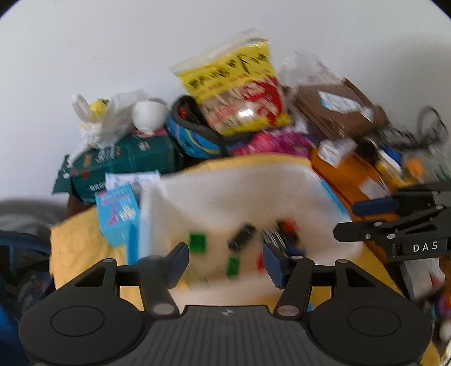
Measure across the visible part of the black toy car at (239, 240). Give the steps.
Real span ~ 6.8 cm
Opposite edges: (230, 251), (253, 225)
Span in pixels = sqrt((253 - 230)**2 + (251 - 225)**2) = 35 px
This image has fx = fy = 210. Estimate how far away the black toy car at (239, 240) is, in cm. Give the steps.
Depth = focal length * real span / span in pixels = 210 * 6.8 / 35 = 40.8 cm
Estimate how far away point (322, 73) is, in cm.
55.4
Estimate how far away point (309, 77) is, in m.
0.551
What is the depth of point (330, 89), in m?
0.509
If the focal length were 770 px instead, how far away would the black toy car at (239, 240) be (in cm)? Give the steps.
Depth = focal length * real span / span in pixels = 770 * 6.8 / 35 = 149.6 cm
